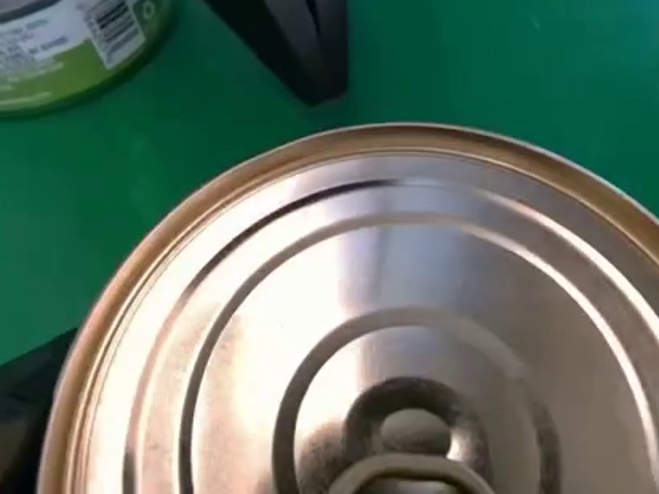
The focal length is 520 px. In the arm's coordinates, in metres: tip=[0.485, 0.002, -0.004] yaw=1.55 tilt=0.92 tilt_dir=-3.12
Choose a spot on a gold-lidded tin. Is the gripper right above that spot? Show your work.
Gold-lidded tin: at (407, 275)
Where the gripper would land: (394, 296)
Offset right in the image ≈ 0.000 m
Offset up in the image ≈ -0.010 m (measured in the arm's xy plane; from this camera angle, the point appears above the landing spot)
Image right, in the arm's axes = (cos(yaw), sin(yaw)) = (cos(1.55), sin(1.55)) = (0.021, 1.000)
Image up, in the arm's axes = (-sin(yaw), cos(yaw)) = (-1.000, 0.021)
Move = offset right × image right + offset up × image up = 0.000 × (0.021, 1.000) + (-0.010) × (-1.000, 0.021) = (0.010, 0.000) m
New position = tip + move = (0.485, 0.002) + (0.010, 0.000) = (0.495, 0.002) m
Length of the move = √(0.010² + 0.000²) = 0.010 m
Lined up (within 0.02 m)? 0.010 < 0.02, so yes
